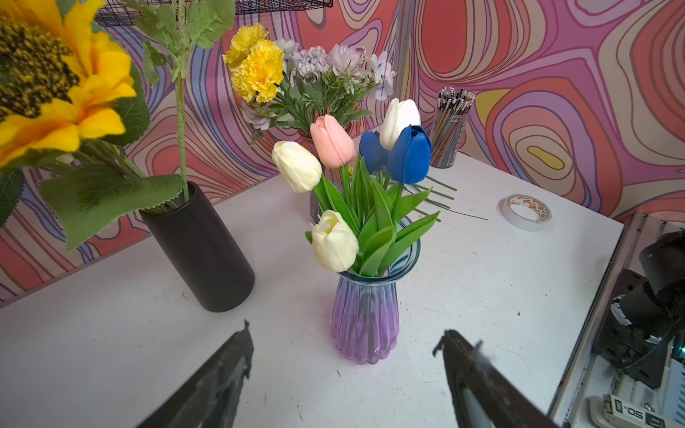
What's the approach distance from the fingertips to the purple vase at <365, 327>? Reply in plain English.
13.9 centimetres or so.
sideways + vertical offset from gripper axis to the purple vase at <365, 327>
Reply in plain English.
Move the gripper 2.6 centimetres to the right and 16.4 centimetres down.
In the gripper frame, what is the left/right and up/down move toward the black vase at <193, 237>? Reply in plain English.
To center the black vase at <193, 237> on the tool axis, the gripper moves 19.9 centimetres to the left and 8.5 centimetres down.
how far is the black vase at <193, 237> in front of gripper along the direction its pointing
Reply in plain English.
About 20.6 centimetres along the axis.
